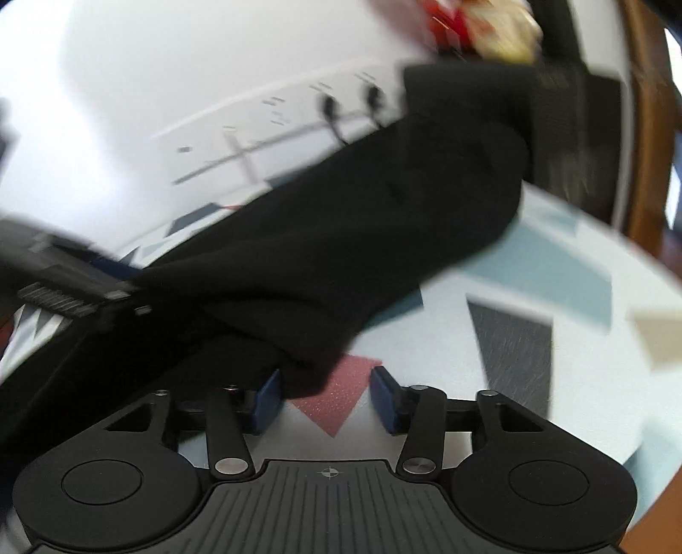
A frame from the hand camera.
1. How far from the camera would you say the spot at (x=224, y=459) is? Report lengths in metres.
0.059
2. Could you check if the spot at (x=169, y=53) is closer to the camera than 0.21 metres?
nope
